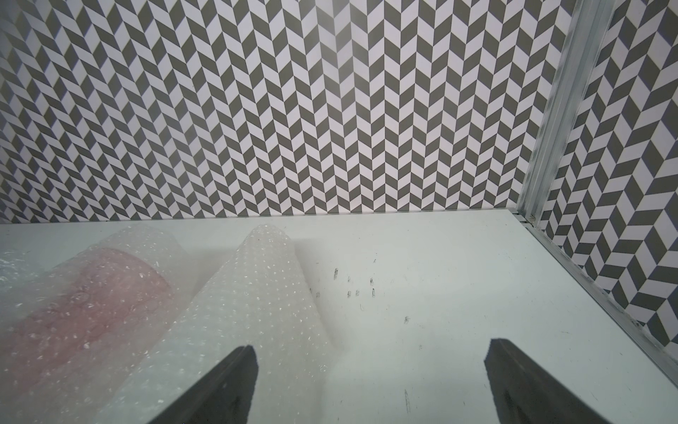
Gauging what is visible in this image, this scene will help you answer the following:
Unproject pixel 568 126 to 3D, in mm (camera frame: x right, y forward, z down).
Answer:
(366, 388, -138)

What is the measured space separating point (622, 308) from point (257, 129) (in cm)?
61.5

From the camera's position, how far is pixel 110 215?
0.53 meters

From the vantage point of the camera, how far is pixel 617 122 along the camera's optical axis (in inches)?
12.45

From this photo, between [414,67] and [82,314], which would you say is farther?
[414,67]

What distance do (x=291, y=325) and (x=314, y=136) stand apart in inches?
12.76

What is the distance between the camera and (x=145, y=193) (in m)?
0.51

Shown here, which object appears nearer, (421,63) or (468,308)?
(468,308)

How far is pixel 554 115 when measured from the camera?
39.1 cm

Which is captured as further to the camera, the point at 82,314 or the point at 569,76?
the point at 569,76

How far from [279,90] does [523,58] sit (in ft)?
1.30

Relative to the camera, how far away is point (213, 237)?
0.45 meters

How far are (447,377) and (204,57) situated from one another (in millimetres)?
529

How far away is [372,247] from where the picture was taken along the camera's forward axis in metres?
0.39

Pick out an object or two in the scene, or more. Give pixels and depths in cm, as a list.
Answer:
- whitish bubble-wrap roll [264, 286]: 21.9 cm
- red-to-dark vase [84, 293]: 22.7 cm

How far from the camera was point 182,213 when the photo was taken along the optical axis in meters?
0.52

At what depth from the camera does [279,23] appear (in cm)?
36.8

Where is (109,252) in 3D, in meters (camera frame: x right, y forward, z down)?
(-0.262, 0.262, 0.037)
